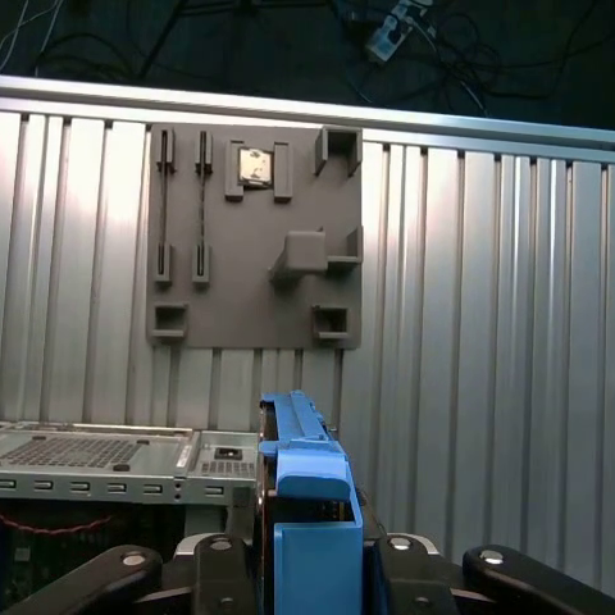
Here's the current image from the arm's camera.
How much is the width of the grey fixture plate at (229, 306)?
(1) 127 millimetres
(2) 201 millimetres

(2)

